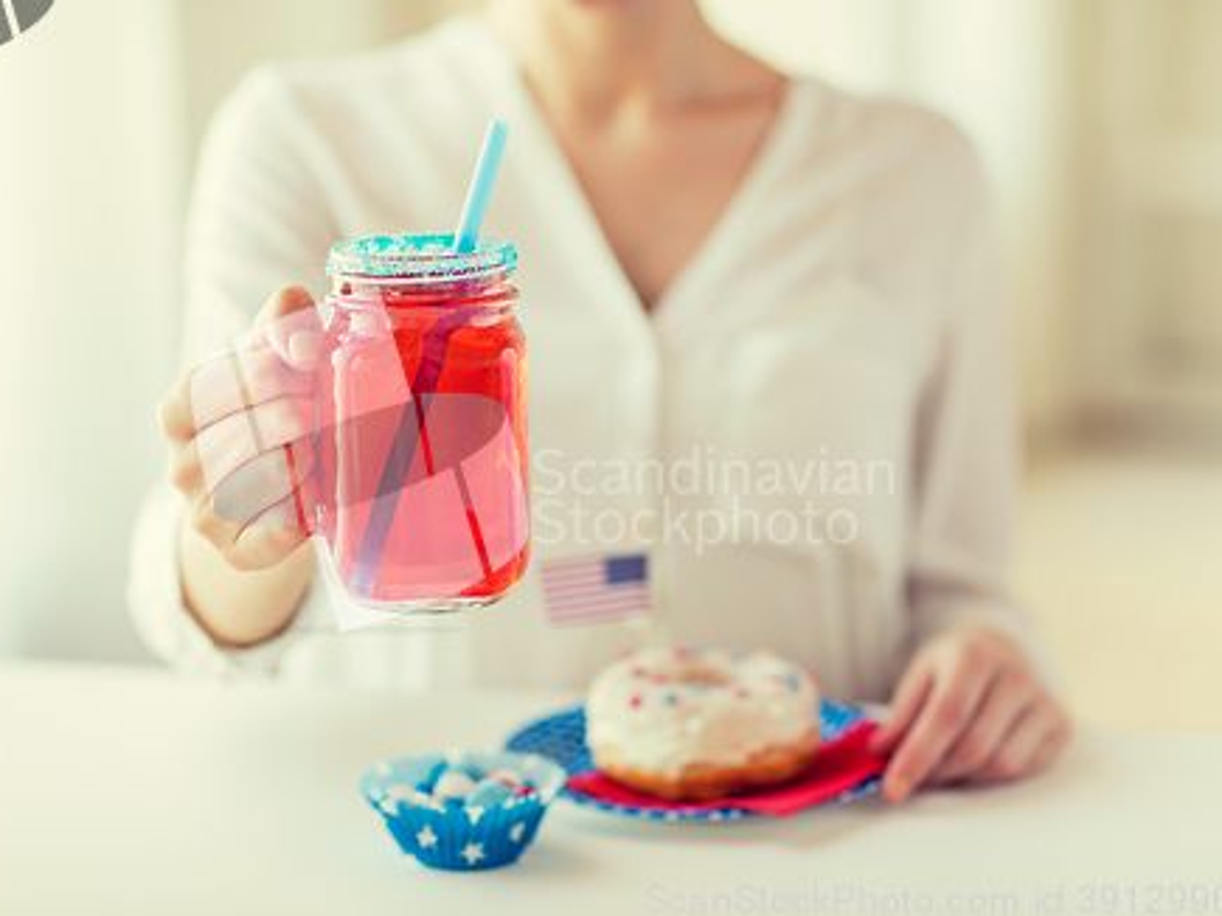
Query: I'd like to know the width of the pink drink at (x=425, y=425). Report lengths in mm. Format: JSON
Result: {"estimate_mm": 65}
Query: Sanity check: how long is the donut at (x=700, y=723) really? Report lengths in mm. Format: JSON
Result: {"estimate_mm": 96}
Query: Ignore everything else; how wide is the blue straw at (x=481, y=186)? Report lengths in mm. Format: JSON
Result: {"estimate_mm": 7}
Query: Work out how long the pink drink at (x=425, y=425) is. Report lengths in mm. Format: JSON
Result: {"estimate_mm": 124}
